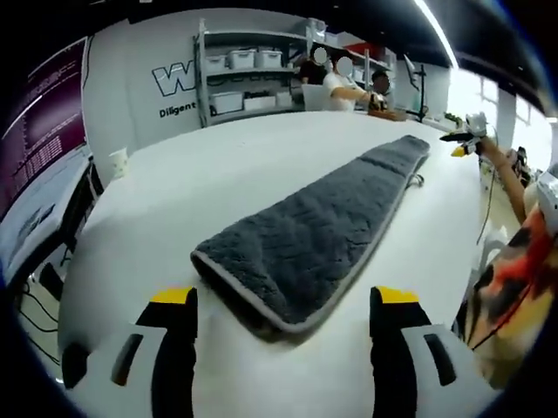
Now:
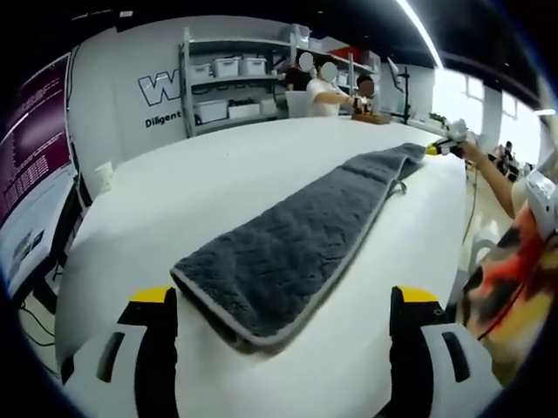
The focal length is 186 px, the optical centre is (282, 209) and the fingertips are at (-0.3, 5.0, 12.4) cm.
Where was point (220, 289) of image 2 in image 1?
[248, 271]
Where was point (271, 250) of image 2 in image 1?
[297, 234]
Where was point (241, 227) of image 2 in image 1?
[265, 211]
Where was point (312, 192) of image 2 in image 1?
[334, 180]
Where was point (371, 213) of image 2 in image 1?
[393, 203]
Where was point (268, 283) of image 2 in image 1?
[296, 267]
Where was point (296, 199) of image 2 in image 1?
[318, 186]
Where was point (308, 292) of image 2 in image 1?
[336, 276]
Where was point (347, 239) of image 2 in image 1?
[372, 226]
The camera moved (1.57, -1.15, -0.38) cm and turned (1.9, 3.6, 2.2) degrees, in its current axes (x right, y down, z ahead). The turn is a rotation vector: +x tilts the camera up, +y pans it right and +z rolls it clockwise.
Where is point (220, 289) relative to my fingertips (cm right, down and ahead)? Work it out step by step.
Same point in image 1: (248, 271)
Lens distortion: too large to triangulate
Estimated depth ≈ 13.3 cm
Right of the camera ≈ -5.0 cm
Down from the camera ≈ 6.5 cm
Offset = (right, down, depth) − fingertips = (-5.0, 6.5, 13.3) − (-0.3, 5.0, 12.4) = (-4.7, 1.5, 0.9) cm
Would closing now pinch that exact spot? maybe
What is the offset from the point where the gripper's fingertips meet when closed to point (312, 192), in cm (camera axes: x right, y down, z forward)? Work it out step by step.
Same point in image 1: (334, 180)
Lens distortion: small
Without the rotation = (334, 180) rotated by (-1.9, -3.6, -2.2) degrees = (320, 185)
Shift in x = 320 − 312 = 8 px, too small to triangulate
Estimated depth ≈ 27.0 cm
Right of the camera = (x − centre x) × depth / focal length = (312 − 282) × 27.0 / 186 = 4.4 cm
Down from the camera = (y − centre y) × depth / focal length = (192 − 209) × 27.0 / 186 = -2.5 cm
Offset = (right, down, depth) − fingertips = (4.4, -2.5, 27.0) − (-0.3, 5.0, 12.4) = (4.7, -7.5, 14.6) cm
Would closing now pinch that exact spot? no
